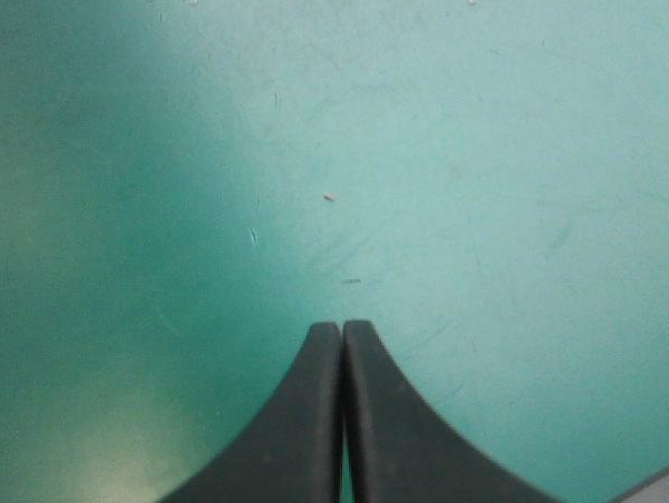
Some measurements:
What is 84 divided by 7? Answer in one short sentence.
84 divided by 7 is 12.

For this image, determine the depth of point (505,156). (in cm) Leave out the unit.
26.1

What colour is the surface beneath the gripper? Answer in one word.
Teal

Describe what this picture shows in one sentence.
A dark two-fingered gripper points over a worn, mostly bare teal-green surface with scratches and small specks on it.

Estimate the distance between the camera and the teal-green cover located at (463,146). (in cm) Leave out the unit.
26.2

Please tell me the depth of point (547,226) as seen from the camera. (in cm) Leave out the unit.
25.4

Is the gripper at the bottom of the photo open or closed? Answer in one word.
Closed

